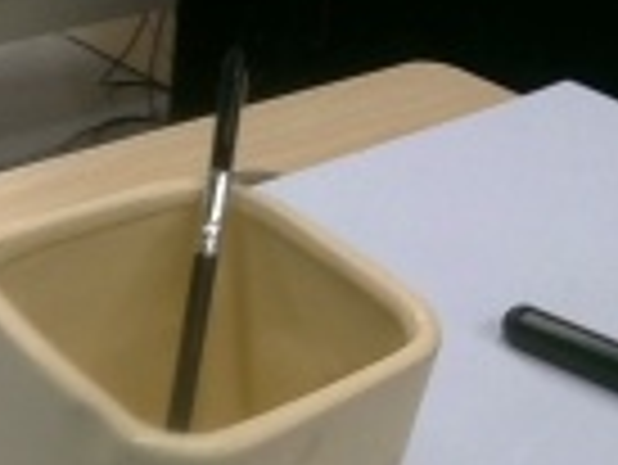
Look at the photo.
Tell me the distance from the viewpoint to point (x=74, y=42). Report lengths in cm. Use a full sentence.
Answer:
The depth of point (x=74, y=42) is 197.9 centimetres.
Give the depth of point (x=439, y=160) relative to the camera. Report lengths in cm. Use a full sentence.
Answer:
The distance between the lens and point (x=439, y=160) is 53.4 centimetres.
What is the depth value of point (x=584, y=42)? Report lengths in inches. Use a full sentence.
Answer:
The estimated depth of point (x=584, y=42) from the camera is 48.7 inches.
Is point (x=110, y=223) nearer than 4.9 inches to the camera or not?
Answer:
nope
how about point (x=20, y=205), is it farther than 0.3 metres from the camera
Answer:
yep
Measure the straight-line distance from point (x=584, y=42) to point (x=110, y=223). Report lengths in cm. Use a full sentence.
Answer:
distance from point (x=584, y=42) to point (x=110, y=223) is roughly 109.5 centimetres
